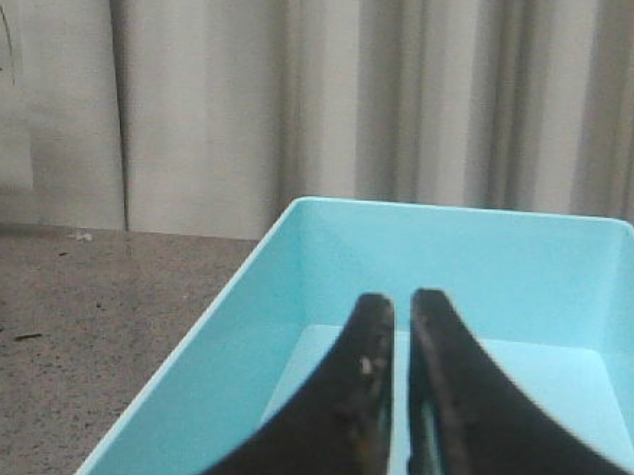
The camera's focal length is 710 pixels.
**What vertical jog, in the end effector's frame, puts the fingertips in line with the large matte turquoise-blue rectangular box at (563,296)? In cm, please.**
Move 19.3 centimeters down.

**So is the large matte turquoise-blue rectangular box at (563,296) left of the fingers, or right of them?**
Right, no doubt.

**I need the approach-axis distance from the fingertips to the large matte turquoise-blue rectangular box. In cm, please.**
Around 35.7 centimeters to go.

